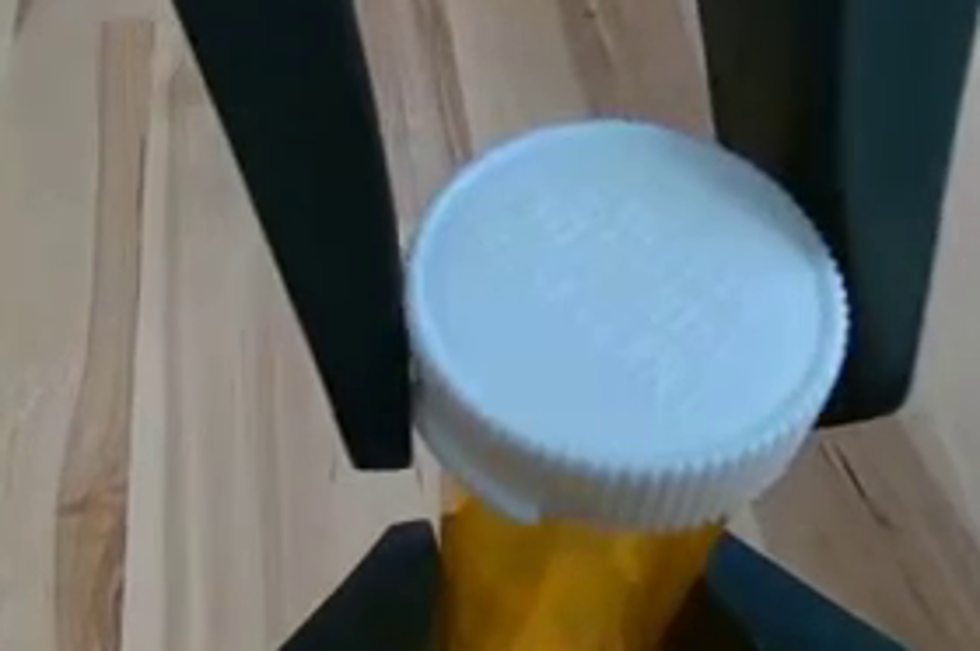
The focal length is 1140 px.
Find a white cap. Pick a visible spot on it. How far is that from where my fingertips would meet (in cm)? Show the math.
Where the fingertips would meet: at (561, 569), depth ≈ 10.9 cm
White cap: at (624, 299), depth ≈ 6.9 cm
Forward = object depth - fingertip depth = 6.9 - 10.9 = -4.0 cm
Right of the fingertips ≈ 0.0 cm
Down from the fingertips ≈ -2.3 cm
Distance = sqrt(forward^2 + right^2 + down^2) = sqrt((-4.0)^2 + 0.0^2 + (-2.3)^2) = 4.6 cm
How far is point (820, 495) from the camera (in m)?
0.239
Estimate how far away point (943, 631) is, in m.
0.220
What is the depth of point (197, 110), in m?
0.322
